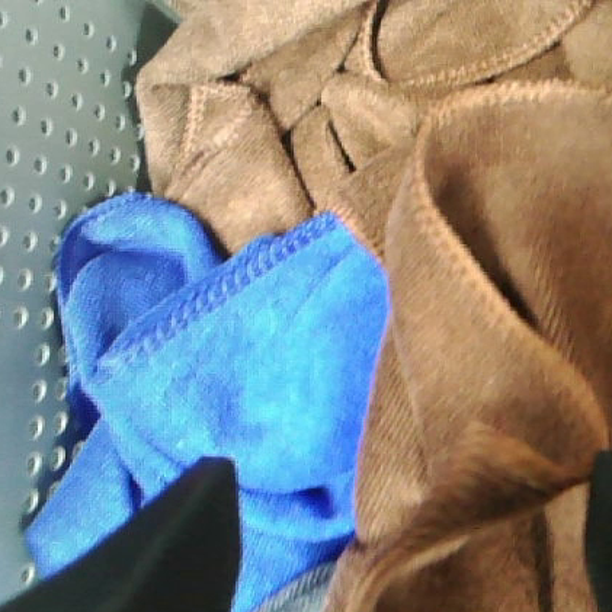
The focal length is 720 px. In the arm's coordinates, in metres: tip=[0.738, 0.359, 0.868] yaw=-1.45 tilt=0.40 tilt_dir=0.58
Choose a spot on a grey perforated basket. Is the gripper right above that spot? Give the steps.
Grey perforated basket: pixel (42, 117)
Where the gripper would land: (415, 496)
Offset right in the image ≈ -0.107 m
Offset up in the image ≈ 0.081 m
Image right, in the arm's axes = (cos(yaw), sin(yaw)) = (cos(-1.45), sin(-1.45)) = (0.121, -0.993)
Image up, in the arm's axes = (-sin(yaw), cos(yaw)) = (0.993, 0.121)
Move = offset right * image right + offset up * image up = -0.107 * (0.121, -0.993) + 0.081 * (0.993, 0.121) = (0.067, 0.116) m
Target = tip + move = (0.738, 0.359) + (0.067, 0.116) = (0.805, 0.475) m
Length of the move = sqrt(0.067^2 + 0.116^2) = 0.134 m
Lined up (within 0.02 m)? 0.134 >= 0.02, so no
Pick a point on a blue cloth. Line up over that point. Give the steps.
Blue cloth: pixel (240, 359)
Where the gripper would land: (415, 496)
Offset right in the image ≈ -0.058 m
Offset up in the image ≈ 0.019 m
Image right, in the arm's axes = (cos(yaw), sin(yaw)) = (cos(-1.45), sin(-1.45)) = (0.121, -0.993)
Image up, in the arm's axes = (-sin(yaw), cos(yaw)) = (0.993, 0.121)
Move = offset right * image right + offset up * image up = -0.058 * (0.121, -0.993) + 0.019 * (0.993, 0.121) = (0.012, 0.060) m
Target = tip + move = (0.738, 0.359) + (0.012, 0.060) = (0.750, 0.419) m
Length of the move = sqrt(0.012^2 + 0.060^2) = 0.061 m
Lined up before the move (within 0.02 m)? 0.061 >= 0.02, so no
